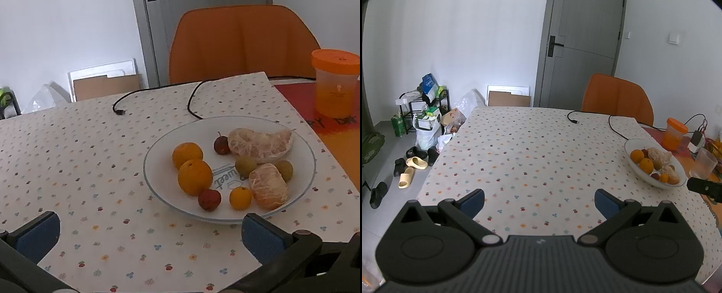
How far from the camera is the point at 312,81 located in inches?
25.00

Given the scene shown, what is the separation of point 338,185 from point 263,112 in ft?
0.739

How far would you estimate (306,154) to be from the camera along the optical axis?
0.328 metres

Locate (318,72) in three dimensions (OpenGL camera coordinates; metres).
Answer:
(0.251, 0.131, -0.458)

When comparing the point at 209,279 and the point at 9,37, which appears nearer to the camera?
the point at 209,279

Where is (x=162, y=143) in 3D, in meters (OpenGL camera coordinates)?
(-0.023, 0.004, -0.388)

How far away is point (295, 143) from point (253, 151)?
0.059 m

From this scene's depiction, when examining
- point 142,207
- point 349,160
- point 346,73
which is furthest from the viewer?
point 346,73

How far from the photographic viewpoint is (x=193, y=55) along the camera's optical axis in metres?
0.785

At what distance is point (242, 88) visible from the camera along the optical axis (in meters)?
0.611

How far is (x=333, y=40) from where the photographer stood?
1094mm

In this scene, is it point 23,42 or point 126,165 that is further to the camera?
point 23,42

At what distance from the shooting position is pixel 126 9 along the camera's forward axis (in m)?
1.622

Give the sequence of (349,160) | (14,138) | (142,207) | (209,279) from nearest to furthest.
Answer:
(209,279) → (142,207) → (349,160) → (14,138)

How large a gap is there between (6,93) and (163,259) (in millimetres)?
1954

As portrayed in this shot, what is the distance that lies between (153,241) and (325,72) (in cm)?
39.1

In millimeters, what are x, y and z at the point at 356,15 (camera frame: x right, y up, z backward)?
(699, 498, -861)

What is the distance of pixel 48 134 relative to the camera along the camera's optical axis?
0.539 metres

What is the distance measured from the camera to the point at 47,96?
65.08 inches

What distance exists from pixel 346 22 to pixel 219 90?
2.641 feet

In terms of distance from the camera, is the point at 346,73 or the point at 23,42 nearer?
the point at 346,73

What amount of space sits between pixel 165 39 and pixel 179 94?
1248mm

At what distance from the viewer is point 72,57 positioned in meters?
1.747
